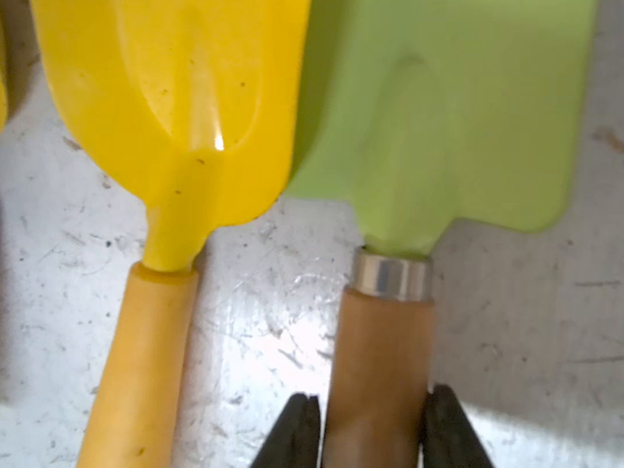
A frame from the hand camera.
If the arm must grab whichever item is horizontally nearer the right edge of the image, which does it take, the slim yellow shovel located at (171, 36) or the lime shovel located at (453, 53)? The lime shovel
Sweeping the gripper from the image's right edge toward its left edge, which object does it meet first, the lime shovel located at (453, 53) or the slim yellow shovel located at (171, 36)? The lime shovel
